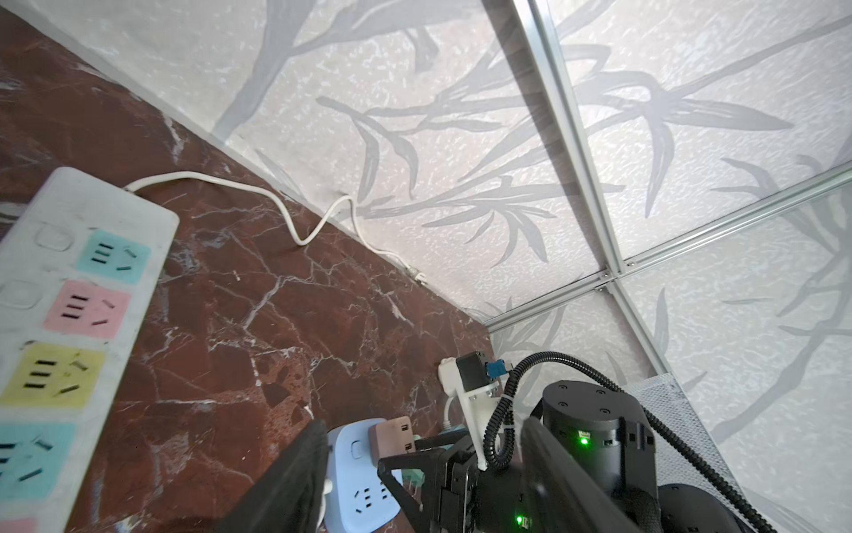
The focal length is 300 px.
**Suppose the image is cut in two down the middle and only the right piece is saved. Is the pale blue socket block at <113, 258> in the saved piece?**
No

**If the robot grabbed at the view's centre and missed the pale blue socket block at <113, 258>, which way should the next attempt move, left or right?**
Left

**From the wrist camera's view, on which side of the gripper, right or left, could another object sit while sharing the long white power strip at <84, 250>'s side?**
Left

